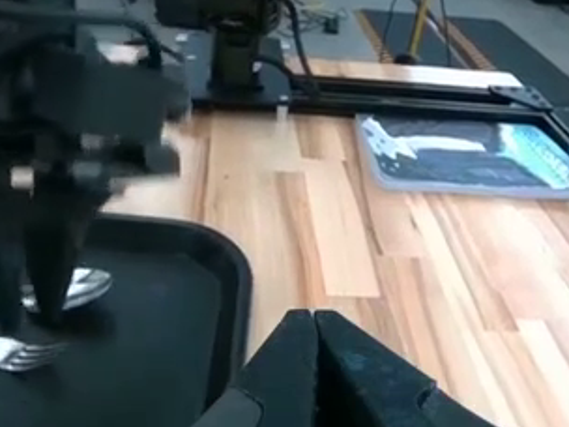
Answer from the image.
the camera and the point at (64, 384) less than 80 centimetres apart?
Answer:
yep
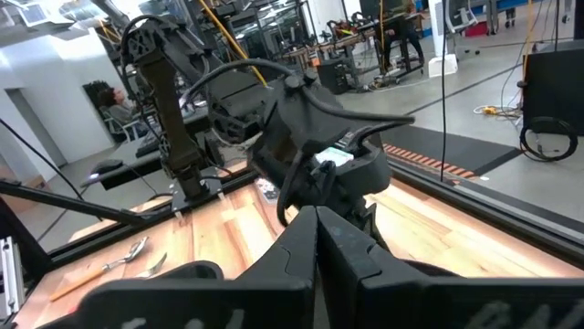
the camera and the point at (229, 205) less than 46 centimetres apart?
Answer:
nope
